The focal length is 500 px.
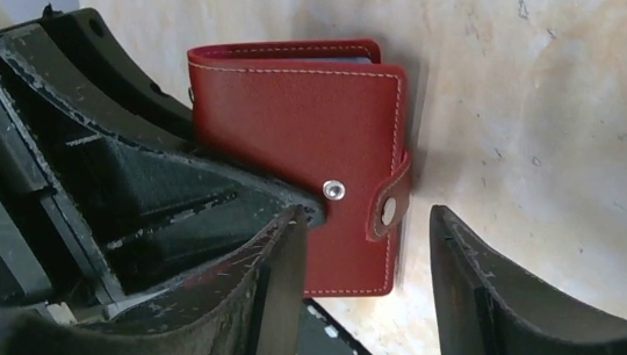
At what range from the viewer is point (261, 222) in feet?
0.650

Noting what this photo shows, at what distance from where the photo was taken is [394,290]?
0.226 meters

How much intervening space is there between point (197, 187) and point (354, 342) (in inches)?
5.02

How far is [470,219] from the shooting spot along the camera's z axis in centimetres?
17.8

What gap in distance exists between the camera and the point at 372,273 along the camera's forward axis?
21.1cm

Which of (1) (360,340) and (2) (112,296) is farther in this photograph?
(1) (360,340)

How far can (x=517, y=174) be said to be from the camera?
0.156 metres

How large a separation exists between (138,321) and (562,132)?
0.399ft

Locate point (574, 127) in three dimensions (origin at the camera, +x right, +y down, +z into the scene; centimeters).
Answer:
(7.5, -1.4, 13.5)

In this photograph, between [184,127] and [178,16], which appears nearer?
[184,127]

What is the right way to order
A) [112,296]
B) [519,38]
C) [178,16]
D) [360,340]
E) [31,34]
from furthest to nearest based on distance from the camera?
[178,16] → [360,340] → [112,296] → [31,34] → [519,38]

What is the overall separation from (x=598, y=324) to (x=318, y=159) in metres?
0.134

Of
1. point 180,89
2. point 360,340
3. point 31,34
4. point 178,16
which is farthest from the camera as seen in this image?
point 180,89

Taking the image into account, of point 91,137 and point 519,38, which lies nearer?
point 519,38

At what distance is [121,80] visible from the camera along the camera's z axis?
202 millimetres

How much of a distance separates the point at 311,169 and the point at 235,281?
0.105 m

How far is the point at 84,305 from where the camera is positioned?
19.0 centimetres

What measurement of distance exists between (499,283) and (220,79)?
12.8 centimetres

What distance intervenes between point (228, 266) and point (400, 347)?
15.7 centimetres

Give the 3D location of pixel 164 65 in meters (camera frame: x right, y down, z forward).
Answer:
(-0.111, -0.085, 0.391)

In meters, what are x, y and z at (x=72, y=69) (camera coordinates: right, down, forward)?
(-0.080, -0.037, 0.177)

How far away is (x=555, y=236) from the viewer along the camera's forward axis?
0.150m

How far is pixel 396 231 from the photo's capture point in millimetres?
205
